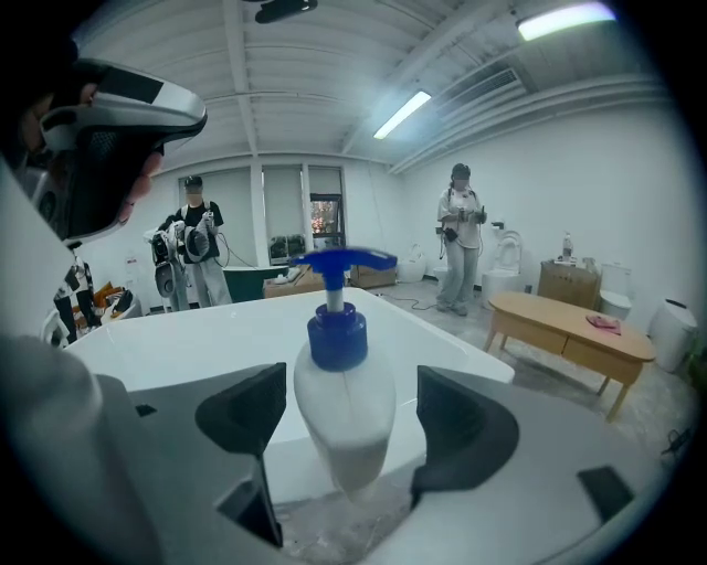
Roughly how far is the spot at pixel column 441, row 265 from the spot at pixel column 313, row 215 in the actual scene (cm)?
Approximately 284.2 centimetres.
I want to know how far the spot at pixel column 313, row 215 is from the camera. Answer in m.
Approximately 3.314 metres.
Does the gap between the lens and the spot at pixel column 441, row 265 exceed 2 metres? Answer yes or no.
yes
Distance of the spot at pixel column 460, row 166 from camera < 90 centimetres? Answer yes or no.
no
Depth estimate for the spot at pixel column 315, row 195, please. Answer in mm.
Its depth is about 3230 millimetres.
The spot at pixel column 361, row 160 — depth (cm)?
About 321.5 centimetres.
